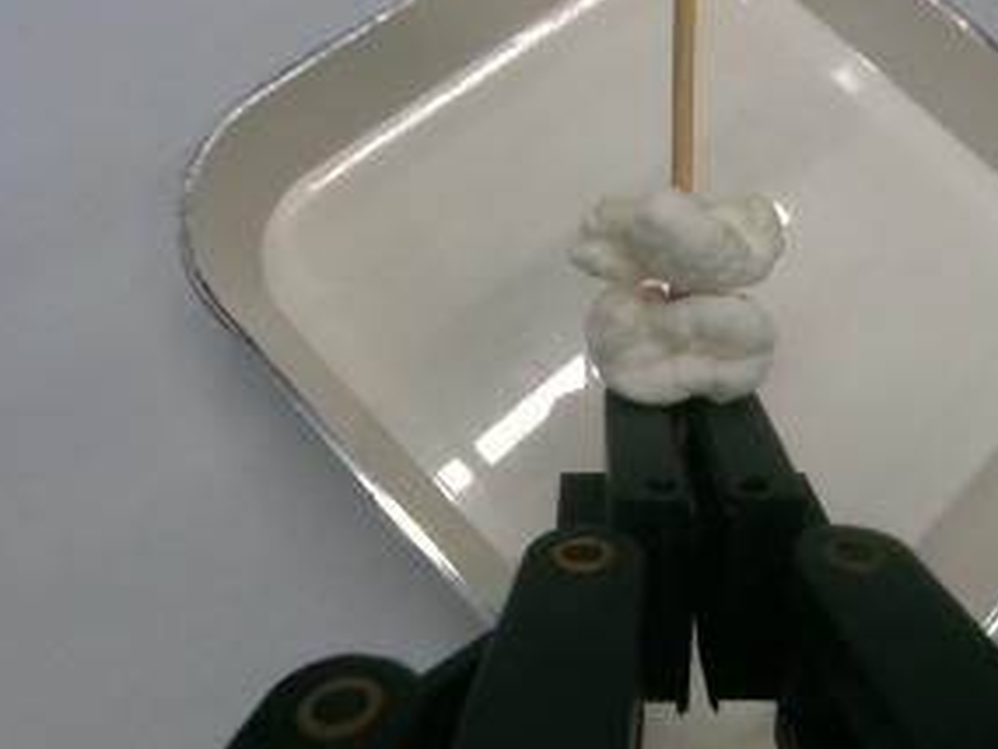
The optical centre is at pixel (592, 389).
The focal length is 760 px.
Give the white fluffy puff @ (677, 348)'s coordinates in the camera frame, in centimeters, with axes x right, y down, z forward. (1.1, -0.5, 9.8)
